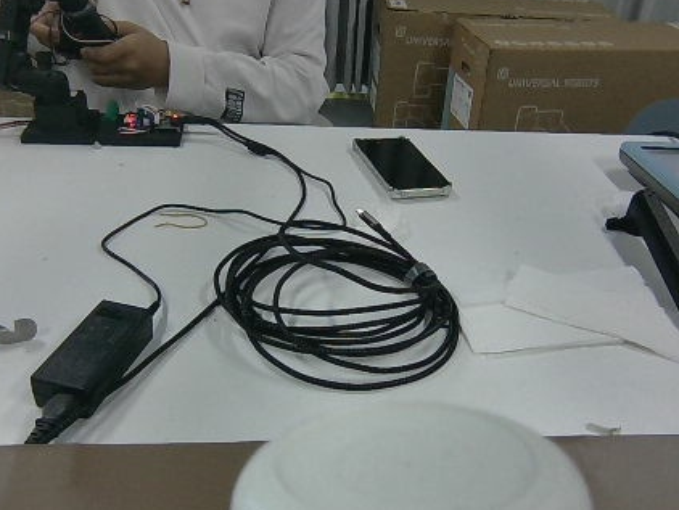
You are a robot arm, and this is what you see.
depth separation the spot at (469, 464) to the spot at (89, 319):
19.2 inches.
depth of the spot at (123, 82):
45.8 inches.
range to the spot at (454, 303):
27.0 inches.
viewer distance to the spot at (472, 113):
99.5 inches.
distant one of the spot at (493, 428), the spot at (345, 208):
The spot at (345, 208).
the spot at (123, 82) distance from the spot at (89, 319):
25.9 inches.
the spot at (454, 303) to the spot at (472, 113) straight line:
76.5 inches.
